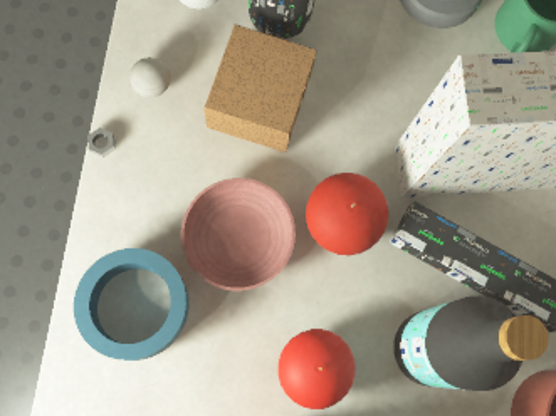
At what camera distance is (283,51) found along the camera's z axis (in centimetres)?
83.7

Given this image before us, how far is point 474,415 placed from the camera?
0.849 m

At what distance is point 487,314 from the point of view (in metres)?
0.640

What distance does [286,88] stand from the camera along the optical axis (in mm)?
830

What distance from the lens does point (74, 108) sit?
1.563m

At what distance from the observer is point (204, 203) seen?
0.859m

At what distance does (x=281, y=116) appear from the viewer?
32.43 inches
